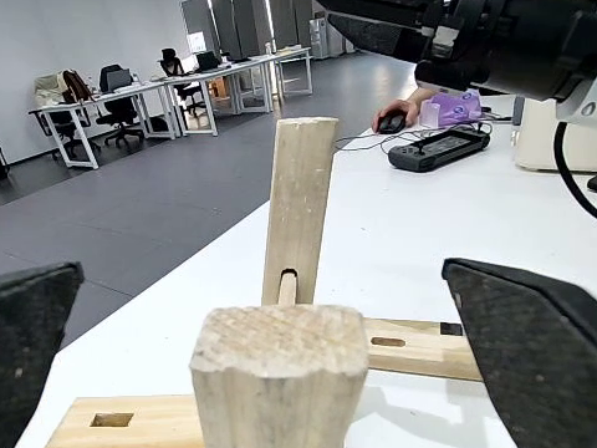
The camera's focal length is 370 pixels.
Q: What's the depth to the spot at (x=540, y=397), in meters?
A: Close to 0.064 meters.
Q: I need the actual distance from the spot at (x=321, y=444) to the spot at (x=524, y=310), not the on-screen one. (in meters)
A: Looks like 0.061 meters.
Q: I'd like the distance from the camera to the spot at (x=524, y=310). (in meters)
A: 0.069 meters.
